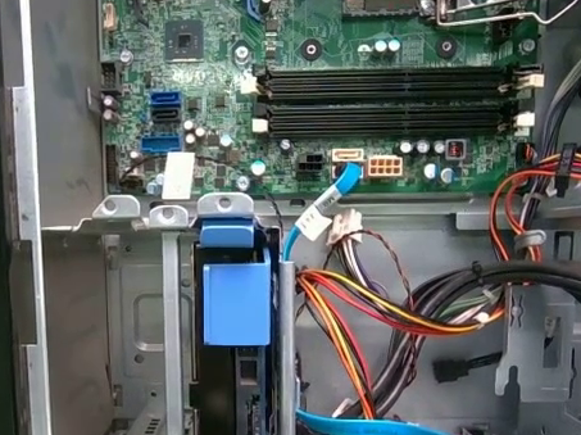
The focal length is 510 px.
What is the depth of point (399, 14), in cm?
27.6
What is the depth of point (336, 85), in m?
0.279
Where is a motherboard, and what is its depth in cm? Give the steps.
Position in the image: (285, 80)
Edges: (103, 87), (538, 87)
Span in the image = 538 - 103 = 435 px
Actual span ~ 23.4 cm
Depth = focal length * actual span / span in the image = 510 * 23.4 / 435 = 27.4 cm
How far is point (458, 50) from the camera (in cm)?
27.8
